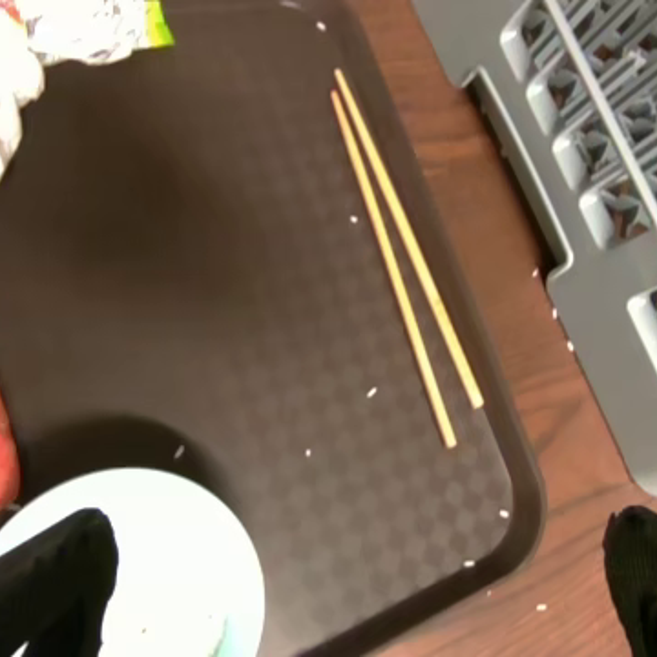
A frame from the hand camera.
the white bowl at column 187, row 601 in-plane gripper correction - Left 0.08 m, down 0.17 m
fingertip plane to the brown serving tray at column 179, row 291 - 0.24 m
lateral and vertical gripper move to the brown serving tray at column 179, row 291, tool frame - Left 0.10 m, down 0.05 m
